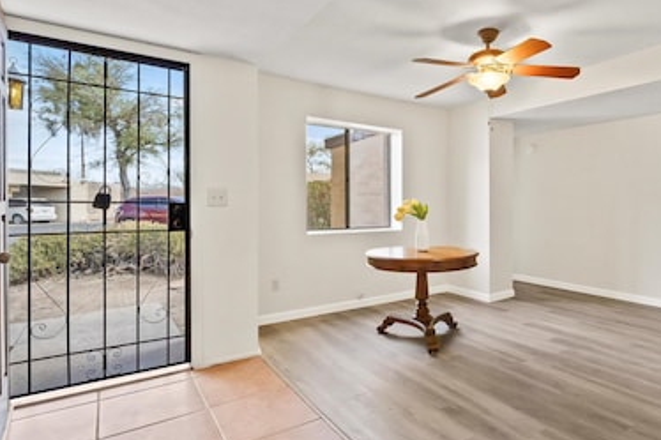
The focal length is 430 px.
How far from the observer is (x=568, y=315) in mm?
4102

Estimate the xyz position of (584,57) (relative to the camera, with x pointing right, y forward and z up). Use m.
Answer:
(2.17, 3.20, 1.39)

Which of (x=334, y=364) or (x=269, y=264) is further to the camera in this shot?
(x=269, y=264)

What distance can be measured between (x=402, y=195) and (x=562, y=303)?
2.27 meters

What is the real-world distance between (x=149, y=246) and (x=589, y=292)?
4939 mm

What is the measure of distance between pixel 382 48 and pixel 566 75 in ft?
4.77

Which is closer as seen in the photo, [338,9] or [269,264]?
[338,9]

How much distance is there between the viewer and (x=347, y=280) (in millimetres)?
4807

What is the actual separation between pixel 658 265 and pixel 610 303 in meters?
0.68

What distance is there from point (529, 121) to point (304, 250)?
3.12 meters

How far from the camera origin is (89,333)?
388cm

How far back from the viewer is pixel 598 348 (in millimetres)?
3156

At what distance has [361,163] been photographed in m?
5.37

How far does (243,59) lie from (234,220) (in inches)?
47.4

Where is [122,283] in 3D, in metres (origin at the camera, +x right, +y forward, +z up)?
(-1.86, 4.56, -0.57)

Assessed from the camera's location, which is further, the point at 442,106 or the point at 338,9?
the point at 442,106

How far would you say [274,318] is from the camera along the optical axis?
4.42m

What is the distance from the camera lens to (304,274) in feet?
15.0

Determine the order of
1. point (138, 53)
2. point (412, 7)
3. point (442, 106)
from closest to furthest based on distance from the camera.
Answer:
point (412, 7) → point (138, 53) → point (442, 106)

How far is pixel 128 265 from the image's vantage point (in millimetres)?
4163

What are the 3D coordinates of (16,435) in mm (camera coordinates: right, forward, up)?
(-1530, 2633, -1078)

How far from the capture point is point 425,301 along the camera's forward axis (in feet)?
12.5

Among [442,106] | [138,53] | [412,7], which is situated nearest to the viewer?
[412,7]
